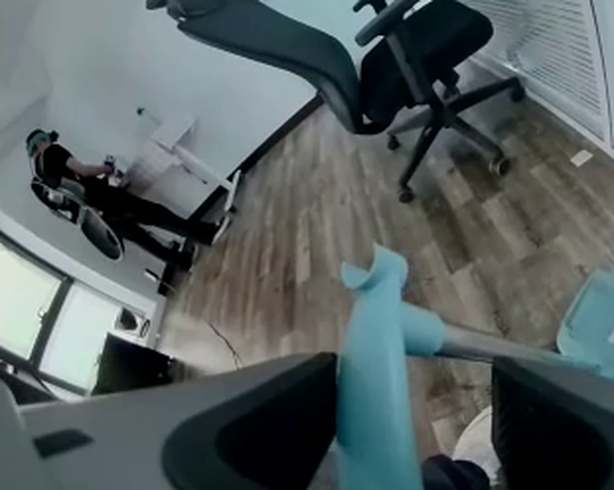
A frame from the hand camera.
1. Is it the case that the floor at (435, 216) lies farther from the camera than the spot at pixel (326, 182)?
no
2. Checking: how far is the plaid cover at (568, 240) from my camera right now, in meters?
no plaid cover visible
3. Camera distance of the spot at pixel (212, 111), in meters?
around 2.63 meters
